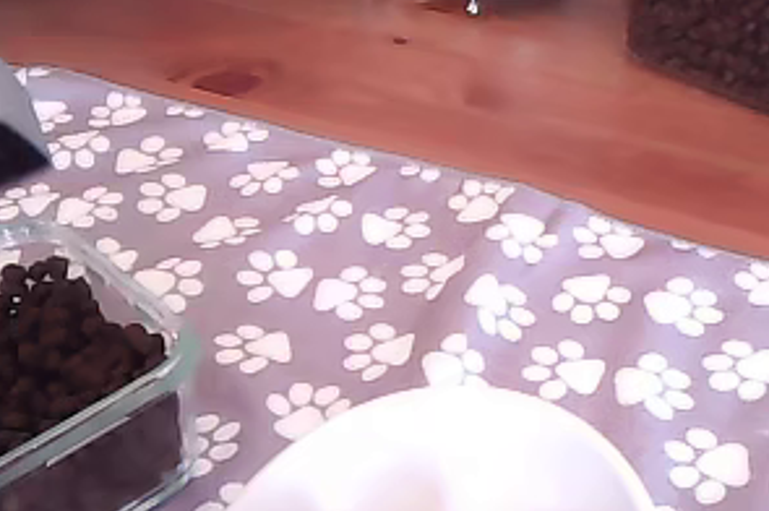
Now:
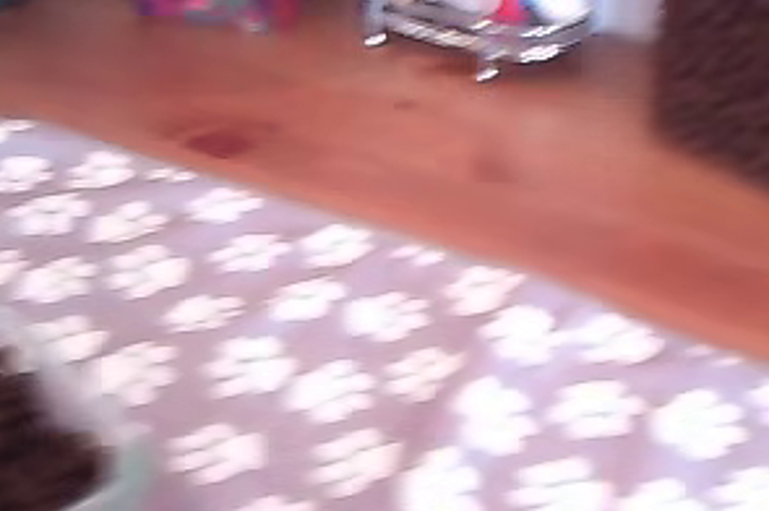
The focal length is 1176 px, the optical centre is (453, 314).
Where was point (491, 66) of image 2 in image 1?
[476, 1]
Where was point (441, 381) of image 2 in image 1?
[446, 282]
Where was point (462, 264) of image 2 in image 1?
[459, 180]
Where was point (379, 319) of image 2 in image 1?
[386, 230]
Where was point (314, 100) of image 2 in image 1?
[311, 40]
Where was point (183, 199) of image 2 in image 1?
[196, 133]
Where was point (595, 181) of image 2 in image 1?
[579, 102]
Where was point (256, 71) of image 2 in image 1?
[254, 16]
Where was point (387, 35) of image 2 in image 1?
out of view
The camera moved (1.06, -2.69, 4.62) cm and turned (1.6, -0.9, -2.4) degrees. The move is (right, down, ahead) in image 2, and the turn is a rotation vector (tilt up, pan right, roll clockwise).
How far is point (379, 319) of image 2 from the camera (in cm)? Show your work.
In image 1: (386, 230)
Lens distortion: small
Corrected for the turn = (386, 230) rotated by (-1.6, 0.9, 2.4) degrees = (407, 261)
Shift in y = 261 - 319 = -58 px
Pixels from centre = 261 - 314 = -53 px
Depth = (focal length · move down - pixels from centre · move ahead) / shift = (1176 · (-2.69) - (-53) · 4.62) / (-58) = (-3163.44 - (-244.86)) / (-58) = -2918.58 / (-58) = 50.3 cm
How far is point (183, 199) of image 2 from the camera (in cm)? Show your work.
In image 1: (196, 133)
Lens distortion: small
Corrected for the turn = (196, 133) rotated by (-1.6, 0.9, 2.4) degrees = (223, 157)
Shift in y = 157 - 199 = -42 px
Pixels from centre = 157 - 314 = -157 px
Depth = (focal length · move down - pixels from centre · move ahead) / shift = (1176 · (-2.69) - (-157) · 4.62) / (-42) = (-3163.44 - (-725.34)) / (-42) = -2438.1 / (-42) = 58.0 cm
